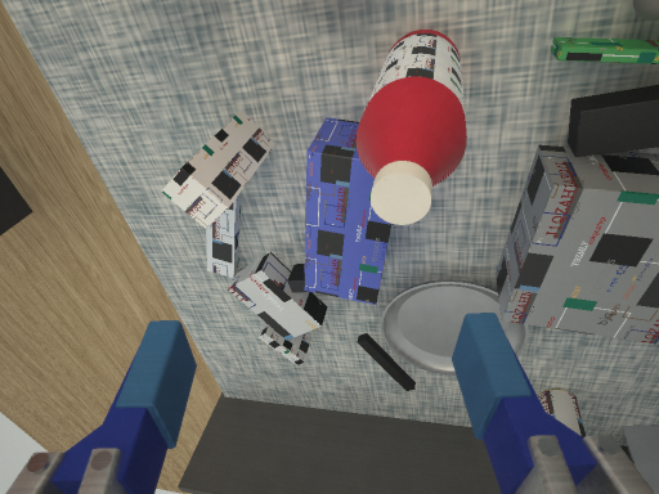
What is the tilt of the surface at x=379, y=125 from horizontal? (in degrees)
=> 64
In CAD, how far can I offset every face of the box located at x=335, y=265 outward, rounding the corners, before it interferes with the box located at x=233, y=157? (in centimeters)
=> 5.5
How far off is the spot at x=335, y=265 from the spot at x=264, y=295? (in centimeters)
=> 15.5
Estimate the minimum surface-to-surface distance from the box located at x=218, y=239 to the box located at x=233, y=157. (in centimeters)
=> 4.8
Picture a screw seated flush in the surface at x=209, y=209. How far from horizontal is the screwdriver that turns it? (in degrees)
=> 90
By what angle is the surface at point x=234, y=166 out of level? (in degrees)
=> 90
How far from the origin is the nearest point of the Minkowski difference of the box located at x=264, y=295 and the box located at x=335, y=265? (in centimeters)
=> 6.3
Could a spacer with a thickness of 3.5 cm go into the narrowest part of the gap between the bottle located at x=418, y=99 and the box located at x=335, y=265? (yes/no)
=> no
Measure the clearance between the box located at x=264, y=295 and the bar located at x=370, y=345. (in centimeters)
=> 7.2
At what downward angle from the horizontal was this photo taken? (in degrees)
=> 49
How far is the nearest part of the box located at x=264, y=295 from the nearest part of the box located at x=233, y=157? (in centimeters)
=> 13.1
